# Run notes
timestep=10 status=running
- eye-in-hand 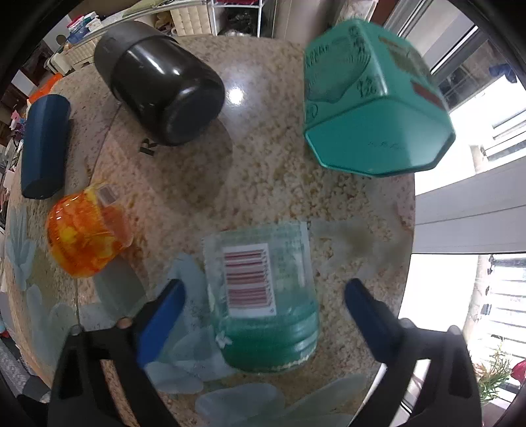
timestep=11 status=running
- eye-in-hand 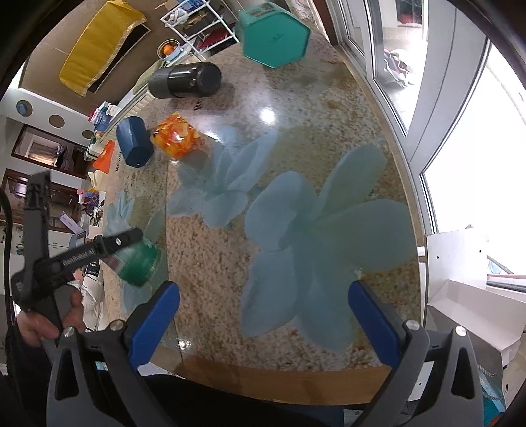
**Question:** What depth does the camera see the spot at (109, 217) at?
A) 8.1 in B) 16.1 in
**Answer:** B

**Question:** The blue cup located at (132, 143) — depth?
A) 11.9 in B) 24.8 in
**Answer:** A

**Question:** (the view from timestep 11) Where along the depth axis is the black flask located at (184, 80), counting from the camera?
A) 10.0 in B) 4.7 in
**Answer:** A

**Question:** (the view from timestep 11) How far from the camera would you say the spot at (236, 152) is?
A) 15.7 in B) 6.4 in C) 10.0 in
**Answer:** C

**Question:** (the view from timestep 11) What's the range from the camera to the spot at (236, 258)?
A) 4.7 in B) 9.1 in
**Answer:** B

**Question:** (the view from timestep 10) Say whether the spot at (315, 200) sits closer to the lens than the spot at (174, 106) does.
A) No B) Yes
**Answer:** A

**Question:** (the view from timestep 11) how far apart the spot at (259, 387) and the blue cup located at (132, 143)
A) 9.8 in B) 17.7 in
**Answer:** B

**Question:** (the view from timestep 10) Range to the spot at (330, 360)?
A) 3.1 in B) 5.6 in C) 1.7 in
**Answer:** B

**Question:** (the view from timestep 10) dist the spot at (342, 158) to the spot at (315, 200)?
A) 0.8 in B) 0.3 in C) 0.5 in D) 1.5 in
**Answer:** D

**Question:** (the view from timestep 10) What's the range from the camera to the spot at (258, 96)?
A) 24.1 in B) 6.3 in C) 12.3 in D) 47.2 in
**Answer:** B

